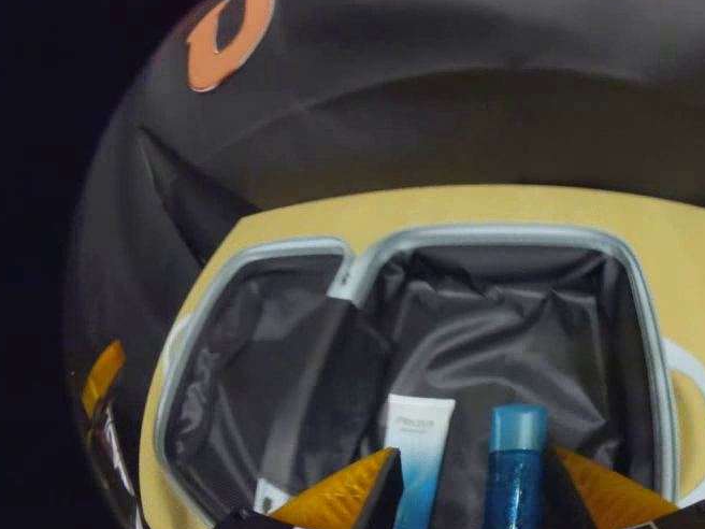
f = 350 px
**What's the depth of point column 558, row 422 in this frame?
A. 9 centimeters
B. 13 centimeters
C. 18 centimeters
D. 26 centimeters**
C

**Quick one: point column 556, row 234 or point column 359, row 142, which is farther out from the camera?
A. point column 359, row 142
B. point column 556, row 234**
A

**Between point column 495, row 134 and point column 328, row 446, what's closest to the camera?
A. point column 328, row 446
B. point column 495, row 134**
A

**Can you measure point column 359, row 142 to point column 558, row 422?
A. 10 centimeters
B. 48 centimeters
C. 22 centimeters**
B

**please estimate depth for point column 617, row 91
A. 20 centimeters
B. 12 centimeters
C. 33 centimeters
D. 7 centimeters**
C

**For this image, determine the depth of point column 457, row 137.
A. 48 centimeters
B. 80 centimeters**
A

